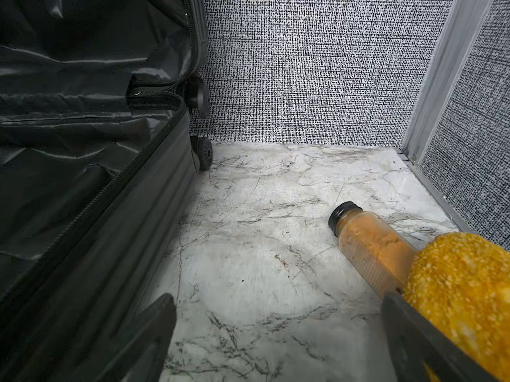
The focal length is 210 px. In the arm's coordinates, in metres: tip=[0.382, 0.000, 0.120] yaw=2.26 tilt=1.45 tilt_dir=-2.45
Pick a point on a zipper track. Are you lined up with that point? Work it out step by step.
Zipper track: pixel (97, 198)
Where the gripper would land if it went straight down: below the picture
Error right in the picture ≈ -0.116 m
Error up in the picture ≈ 0.054 m
Picture right, in the arm's axes = (cos(yaw), sin(yaw)) = (cos(2.26), sin(2.26)) = (-0.636, 0.772)
Picture up, in the arm's axes = (-sin(yaw), cos(yaw)) = (-0.772, -0.636)
Move = error right · picture right + error up · picture up = -0.116 · (-0.636, 0.772) + 0.054 · (-0.772, -0.636) = (0.032, -0.124) m
New position = tip + move = (0.382, 0.000) + (0.032, -0.124) = (0.414, -0.124) m
Length of the move = √(0.032² + (-0.124)²) = 0.128 m
Lined up (within 0.02 m)? 0.128 ≥ 0.02, so no
